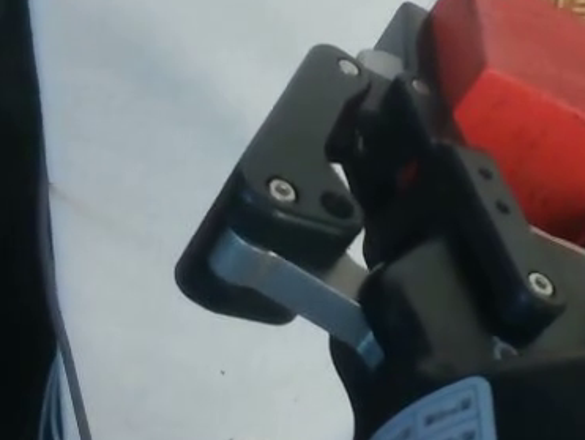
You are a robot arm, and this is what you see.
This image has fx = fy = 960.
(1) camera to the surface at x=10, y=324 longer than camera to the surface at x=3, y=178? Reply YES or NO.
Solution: NO.
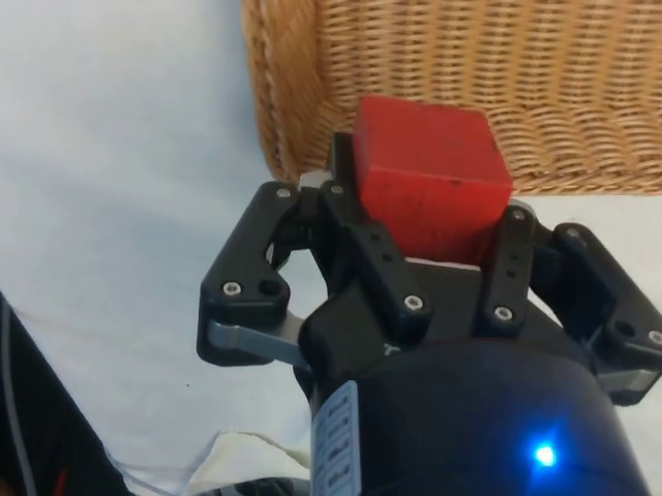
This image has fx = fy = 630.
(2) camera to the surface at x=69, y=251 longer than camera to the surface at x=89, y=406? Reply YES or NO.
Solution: NO.
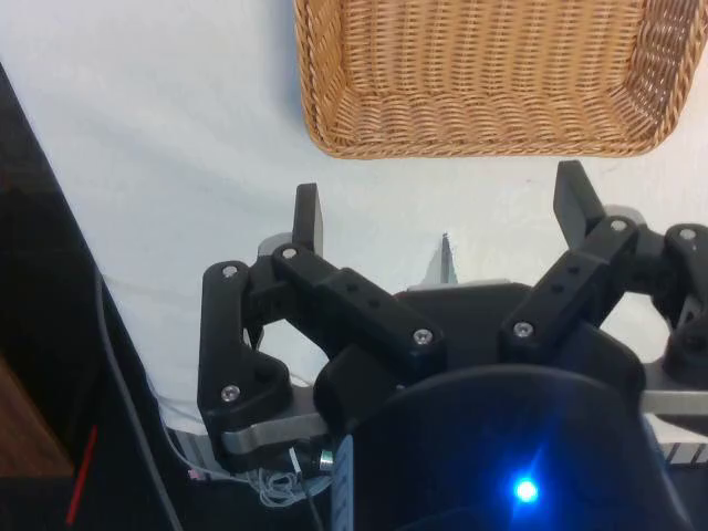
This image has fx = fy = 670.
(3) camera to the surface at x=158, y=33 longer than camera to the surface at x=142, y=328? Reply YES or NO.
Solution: NO.
